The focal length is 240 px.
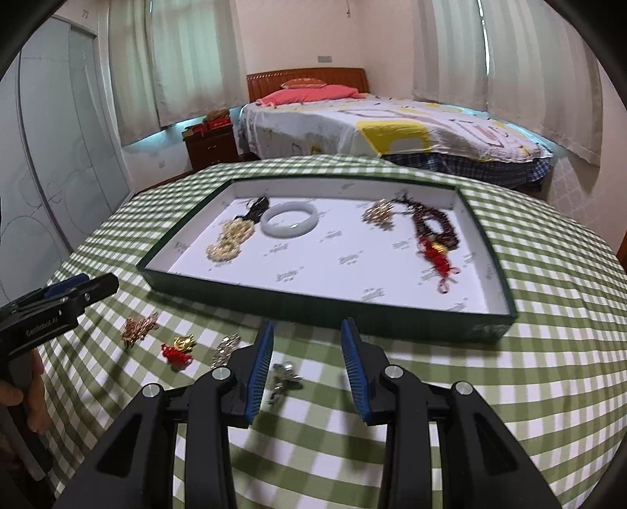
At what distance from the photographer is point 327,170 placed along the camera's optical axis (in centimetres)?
40.7

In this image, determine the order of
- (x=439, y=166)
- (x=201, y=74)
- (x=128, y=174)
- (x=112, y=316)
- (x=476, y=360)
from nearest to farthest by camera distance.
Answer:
1. (x=476, y=360)
2. (x=112, y=316)
3. (x=439, y=166)
4. (x=201, y=74)
5. (x=128, y=174)

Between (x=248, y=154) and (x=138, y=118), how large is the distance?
4.087 ft

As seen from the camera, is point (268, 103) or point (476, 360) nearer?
point (476, 360)

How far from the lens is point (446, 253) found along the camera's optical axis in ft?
0.691

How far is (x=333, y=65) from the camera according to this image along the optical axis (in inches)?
76.84

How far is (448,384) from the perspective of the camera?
0.405ft

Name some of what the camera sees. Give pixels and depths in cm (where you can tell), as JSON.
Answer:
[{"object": "white bangle", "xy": [289, 219]}, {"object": "red tassel", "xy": [438, 260], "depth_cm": 19.6}, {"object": "white floor", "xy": [320, 277], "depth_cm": 21.0}, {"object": "gold brooch", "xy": [379, 213], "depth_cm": 25.6}]

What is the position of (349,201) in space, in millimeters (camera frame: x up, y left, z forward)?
(91, -59, 310)

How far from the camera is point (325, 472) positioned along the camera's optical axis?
0.316ft

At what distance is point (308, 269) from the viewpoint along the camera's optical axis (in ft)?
0.720

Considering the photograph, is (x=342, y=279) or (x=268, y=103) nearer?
(x=342, y=279)

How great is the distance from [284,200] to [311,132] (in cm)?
48.4

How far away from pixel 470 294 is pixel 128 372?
302mm

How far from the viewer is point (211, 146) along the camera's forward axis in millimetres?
1816

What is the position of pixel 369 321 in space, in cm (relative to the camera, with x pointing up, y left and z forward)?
(-3.4, -4.2, 15.1)

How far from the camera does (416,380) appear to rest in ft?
0.229

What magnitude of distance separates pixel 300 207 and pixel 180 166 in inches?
96.50
